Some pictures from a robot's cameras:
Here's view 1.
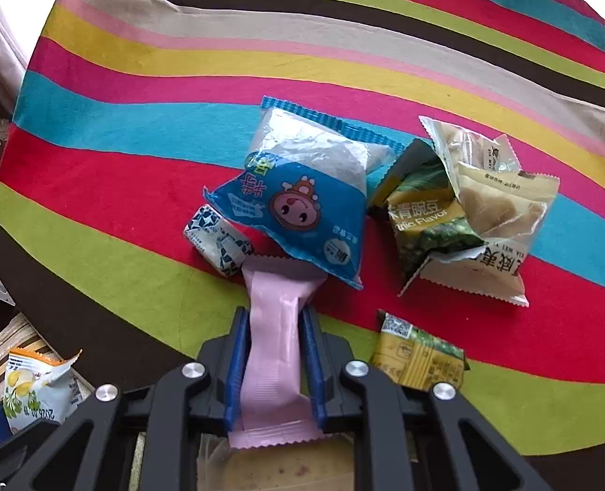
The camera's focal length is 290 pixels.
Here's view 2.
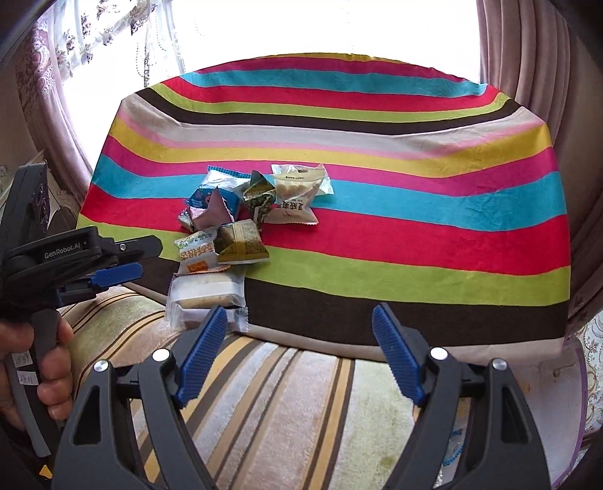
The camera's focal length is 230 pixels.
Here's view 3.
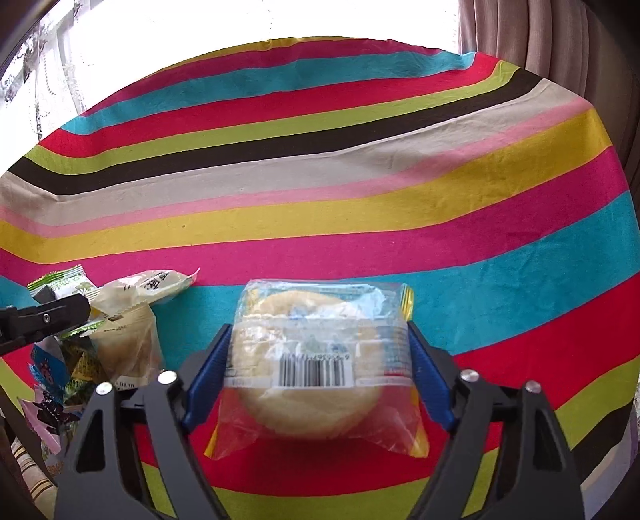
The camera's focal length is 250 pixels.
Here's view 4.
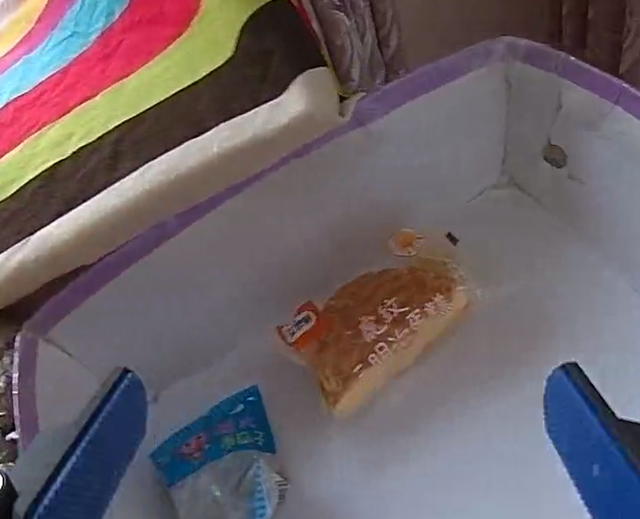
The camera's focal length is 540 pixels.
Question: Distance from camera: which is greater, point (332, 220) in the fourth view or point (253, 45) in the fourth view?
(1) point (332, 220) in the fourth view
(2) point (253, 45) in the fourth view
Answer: 1

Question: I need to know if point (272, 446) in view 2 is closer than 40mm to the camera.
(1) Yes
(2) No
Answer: 2

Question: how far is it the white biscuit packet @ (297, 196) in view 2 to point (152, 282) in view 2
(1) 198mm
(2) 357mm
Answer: 1

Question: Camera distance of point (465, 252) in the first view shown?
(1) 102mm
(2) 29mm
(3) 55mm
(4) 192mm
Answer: 1

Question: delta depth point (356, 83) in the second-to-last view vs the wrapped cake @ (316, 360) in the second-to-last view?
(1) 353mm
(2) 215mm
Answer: 2

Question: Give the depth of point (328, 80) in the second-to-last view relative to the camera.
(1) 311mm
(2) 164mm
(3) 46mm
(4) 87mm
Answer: 1

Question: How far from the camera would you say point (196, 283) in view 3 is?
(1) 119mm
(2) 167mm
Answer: 2

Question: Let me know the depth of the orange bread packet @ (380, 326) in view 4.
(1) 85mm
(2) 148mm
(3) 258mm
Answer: 3

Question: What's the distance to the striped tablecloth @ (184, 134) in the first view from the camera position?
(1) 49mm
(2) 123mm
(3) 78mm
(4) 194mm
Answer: 4

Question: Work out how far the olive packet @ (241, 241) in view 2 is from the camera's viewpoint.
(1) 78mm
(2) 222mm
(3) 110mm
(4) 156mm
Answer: 2

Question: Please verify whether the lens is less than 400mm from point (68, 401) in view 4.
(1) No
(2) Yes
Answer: 2

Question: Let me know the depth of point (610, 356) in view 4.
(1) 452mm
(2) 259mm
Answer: 2

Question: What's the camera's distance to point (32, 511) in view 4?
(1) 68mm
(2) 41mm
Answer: 1

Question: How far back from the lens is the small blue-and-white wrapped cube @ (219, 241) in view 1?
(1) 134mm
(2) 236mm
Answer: 1

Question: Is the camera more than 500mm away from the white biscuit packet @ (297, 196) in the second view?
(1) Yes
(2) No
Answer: 2

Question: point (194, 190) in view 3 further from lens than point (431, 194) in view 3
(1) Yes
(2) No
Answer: 1

